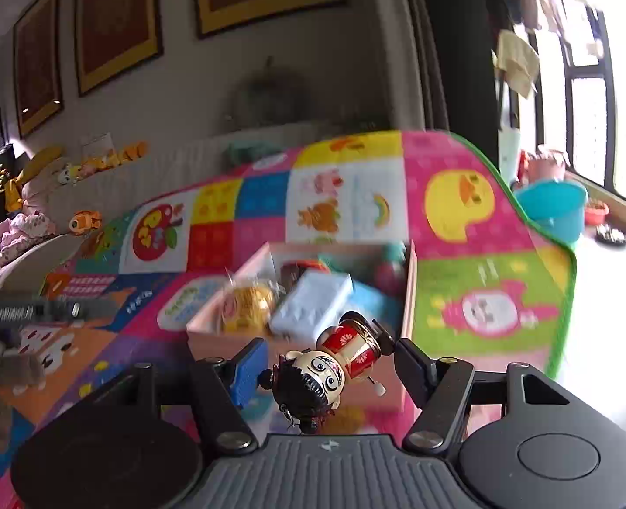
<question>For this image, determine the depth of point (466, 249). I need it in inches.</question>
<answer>Roughly 17.9in.</answer>
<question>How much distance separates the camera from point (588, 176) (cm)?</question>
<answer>Roughly 201.0cm from the viewpoint.</answer>
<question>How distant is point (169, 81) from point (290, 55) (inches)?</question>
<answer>About 24.9in.</answer>
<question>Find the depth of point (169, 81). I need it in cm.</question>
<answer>134.1cm or so.</answer>
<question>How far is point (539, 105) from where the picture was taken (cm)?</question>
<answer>It's 258.0cm away.</answer>
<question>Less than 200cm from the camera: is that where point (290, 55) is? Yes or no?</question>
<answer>yes</answer>
